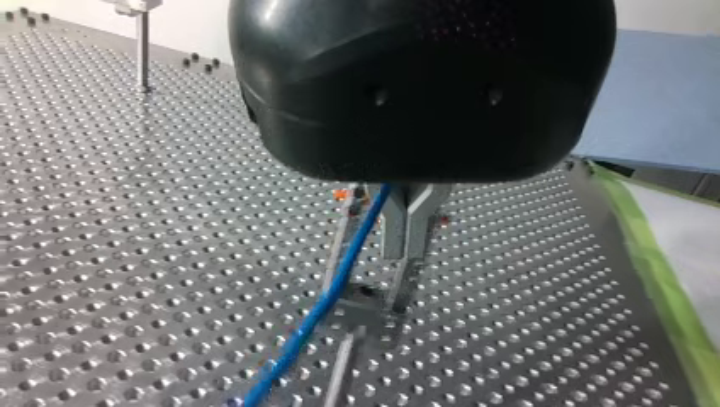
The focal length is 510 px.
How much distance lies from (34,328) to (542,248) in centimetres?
41.1

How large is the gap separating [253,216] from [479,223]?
22.1cm

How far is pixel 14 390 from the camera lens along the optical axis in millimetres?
255

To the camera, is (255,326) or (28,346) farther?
(255,326)

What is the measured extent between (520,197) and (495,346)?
0.850 feet

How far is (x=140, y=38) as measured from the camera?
0.555 meters

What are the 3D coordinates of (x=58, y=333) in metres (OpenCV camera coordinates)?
(-0.172, 0.064, 0.290)

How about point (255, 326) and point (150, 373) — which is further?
point (255, 326)

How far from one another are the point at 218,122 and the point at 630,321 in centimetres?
44.5

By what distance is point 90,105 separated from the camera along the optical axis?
526mm

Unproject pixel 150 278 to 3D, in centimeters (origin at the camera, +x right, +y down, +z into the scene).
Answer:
(-14.2, 3.9, 34.2)

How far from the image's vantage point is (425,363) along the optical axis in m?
0.334

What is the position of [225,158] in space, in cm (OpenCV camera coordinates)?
(-13.6, -5.9, 49.9)

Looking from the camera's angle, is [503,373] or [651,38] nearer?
[503,373]

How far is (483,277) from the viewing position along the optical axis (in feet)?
1.416

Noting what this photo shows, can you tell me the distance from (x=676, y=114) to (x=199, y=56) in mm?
724

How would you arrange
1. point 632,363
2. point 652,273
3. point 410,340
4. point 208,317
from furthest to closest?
point 652,273, point 632,363, point 410,340, point 208,317

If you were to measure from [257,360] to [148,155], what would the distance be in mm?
258

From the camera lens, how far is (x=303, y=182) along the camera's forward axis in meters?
0.496

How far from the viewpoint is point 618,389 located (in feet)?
1.170

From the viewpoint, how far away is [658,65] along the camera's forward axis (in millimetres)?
909

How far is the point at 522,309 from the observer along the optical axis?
40.6cm

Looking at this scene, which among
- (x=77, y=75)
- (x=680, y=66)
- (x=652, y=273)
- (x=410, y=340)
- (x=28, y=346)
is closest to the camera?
(x=28, y=346)
